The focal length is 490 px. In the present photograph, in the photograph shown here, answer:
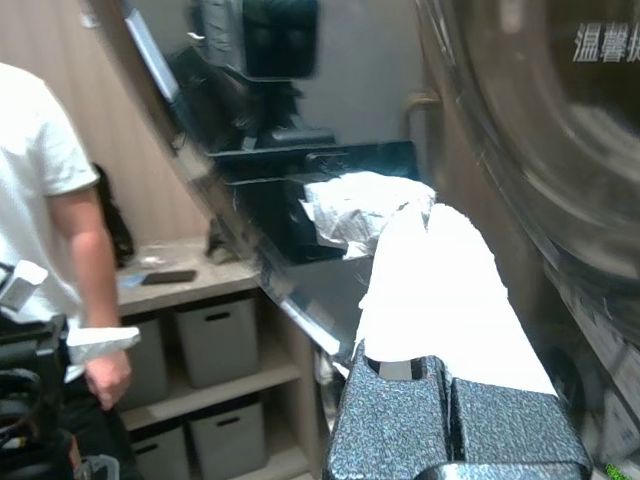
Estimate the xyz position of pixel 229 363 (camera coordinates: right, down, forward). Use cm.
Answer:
(-31.5, 43.6, 179.7)

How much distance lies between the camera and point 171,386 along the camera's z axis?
176.5 cm

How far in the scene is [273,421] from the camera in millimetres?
2158

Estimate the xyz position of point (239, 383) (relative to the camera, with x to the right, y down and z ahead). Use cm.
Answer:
(-28.0, 50.6, 179.0)

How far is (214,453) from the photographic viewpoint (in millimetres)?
1879

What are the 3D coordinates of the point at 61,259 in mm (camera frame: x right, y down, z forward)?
(-608, 48, 1259)

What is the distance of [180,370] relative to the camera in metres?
1.82

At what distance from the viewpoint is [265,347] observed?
1.94m

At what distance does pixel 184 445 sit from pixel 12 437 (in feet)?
4.52

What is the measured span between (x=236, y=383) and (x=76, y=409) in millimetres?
662

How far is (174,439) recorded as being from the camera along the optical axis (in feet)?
5.97

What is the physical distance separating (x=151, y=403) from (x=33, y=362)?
1239 mm

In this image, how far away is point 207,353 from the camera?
174.8 centimetres

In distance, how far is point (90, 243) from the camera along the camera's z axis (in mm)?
1251

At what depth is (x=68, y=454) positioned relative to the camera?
65.3 cm
